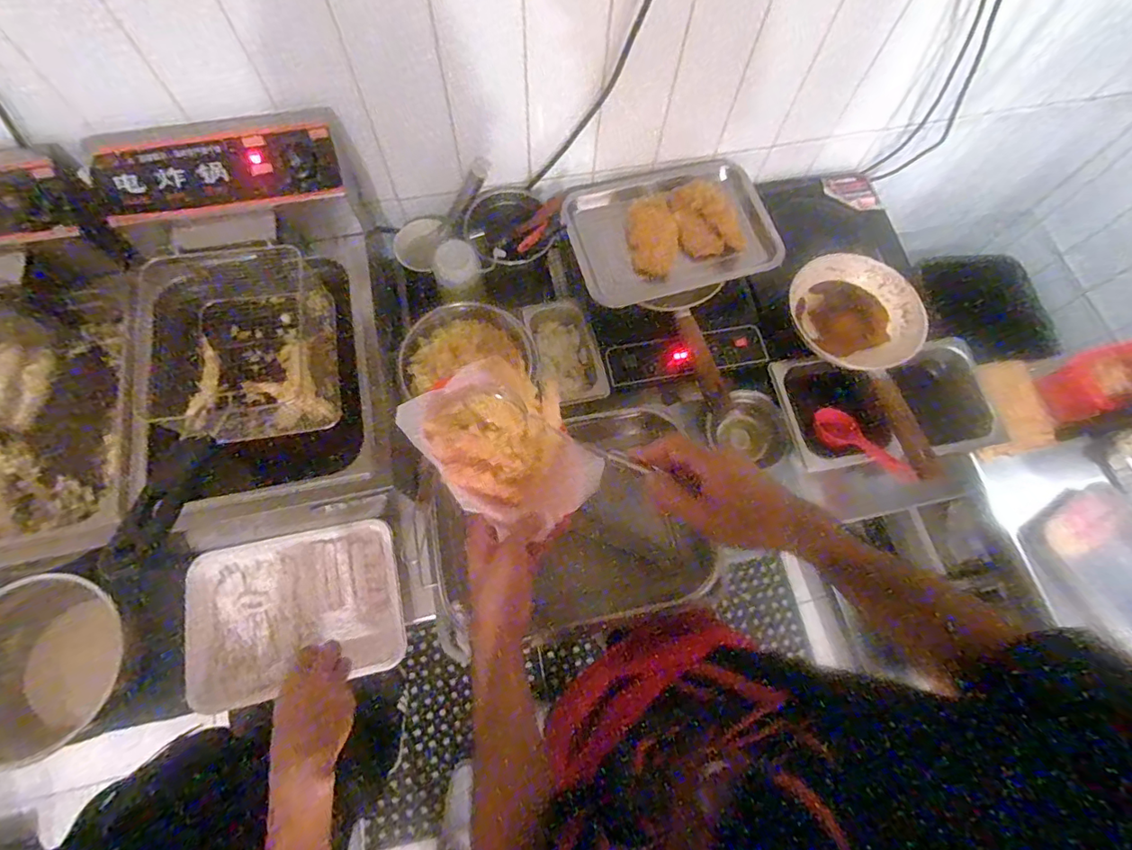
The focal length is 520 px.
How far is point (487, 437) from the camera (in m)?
0.541
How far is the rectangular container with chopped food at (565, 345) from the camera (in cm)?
78.4
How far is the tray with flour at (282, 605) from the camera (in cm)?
67.7
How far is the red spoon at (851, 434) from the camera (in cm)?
74.4
